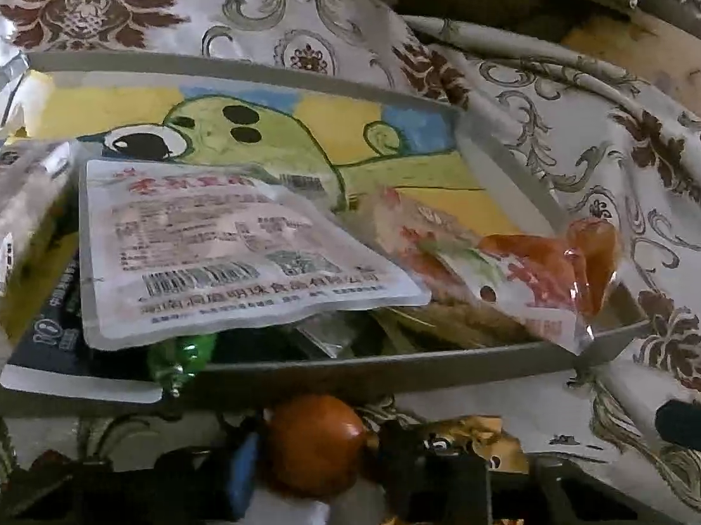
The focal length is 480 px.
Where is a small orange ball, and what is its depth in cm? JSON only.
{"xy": [317, 438], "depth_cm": 13.2}
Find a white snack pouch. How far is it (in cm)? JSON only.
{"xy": [184, 250], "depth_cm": 14.7}
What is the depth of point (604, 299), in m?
0.201
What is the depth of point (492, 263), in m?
0.188
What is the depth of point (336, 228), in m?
0.177
